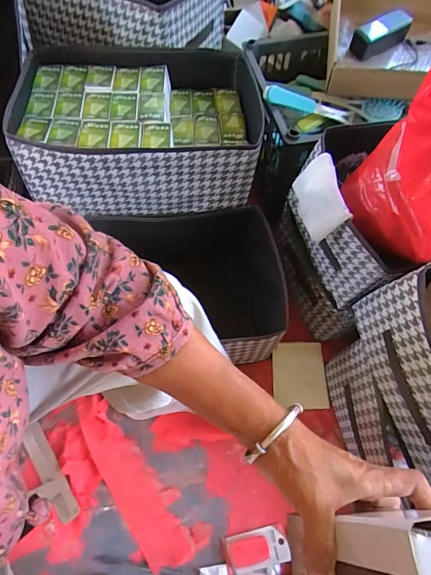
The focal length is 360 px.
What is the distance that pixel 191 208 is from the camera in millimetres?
730

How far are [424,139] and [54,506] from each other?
799 millimetres

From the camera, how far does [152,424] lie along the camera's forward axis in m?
0.707

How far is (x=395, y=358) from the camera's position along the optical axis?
1.680 feet

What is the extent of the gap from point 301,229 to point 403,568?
0.619 meters

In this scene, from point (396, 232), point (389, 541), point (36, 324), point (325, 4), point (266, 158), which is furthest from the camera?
point (325, 4)

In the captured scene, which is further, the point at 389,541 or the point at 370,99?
the point at 370,99

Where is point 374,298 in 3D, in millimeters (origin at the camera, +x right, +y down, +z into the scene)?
(247, 17, 561)

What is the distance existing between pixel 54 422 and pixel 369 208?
2.323 feet

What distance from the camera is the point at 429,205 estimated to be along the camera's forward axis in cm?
45.3

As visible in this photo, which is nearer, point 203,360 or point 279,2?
point 203,360

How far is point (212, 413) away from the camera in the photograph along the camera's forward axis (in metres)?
0.287

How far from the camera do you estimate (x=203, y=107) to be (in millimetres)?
774

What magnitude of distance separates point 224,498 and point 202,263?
0.465m

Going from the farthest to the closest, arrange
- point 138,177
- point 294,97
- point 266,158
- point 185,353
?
point 266,158 > point 294,97 > point 138,177 > point 185,353

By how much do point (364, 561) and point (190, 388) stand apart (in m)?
0.154

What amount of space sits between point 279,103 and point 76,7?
17.97 inches

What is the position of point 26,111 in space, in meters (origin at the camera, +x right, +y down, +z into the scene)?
(-0.346, -0.321, 0.665)

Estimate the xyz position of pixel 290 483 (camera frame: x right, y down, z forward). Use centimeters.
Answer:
(5.2, 13.6, 25.1)

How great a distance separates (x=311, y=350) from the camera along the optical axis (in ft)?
2.615

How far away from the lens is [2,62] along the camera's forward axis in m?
0.649

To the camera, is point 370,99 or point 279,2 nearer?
point 370,99

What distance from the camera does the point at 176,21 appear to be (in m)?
0.733
